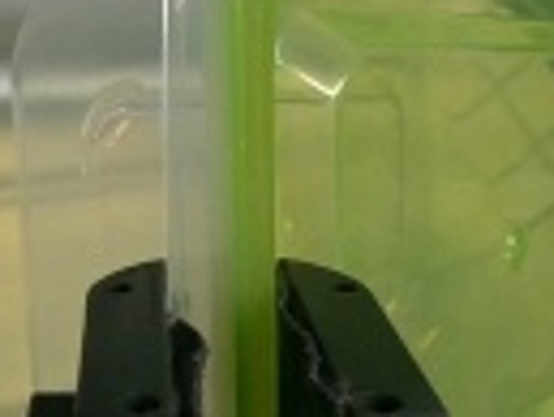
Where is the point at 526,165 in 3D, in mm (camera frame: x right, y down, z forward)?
(51, -8, 207)

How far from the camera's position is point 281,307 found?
10.0 cm

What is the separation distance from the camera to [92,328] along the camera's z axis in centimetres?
9.2

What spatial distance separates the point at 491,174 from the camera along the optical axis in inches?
8.01

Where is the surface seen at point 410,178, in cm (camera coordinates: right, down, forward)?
(2.6, -0.5, 19.4)

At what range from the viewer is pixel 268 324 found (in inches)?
3.84

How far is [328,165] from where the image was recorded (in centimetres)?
18.2

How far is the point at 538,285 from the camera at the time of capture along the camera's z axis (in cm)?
21.2

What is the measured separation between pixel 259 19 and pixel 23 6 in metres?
0.157

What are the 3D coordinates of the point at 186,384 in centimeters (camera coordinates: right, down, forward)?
(-0.9, 1.7, 8.9)

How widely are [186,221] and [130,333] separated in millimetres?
14

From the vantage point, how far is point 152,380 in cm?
8.1

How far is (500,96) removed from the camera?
20.2 centimetres

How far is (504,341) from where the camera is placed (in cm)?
20.9
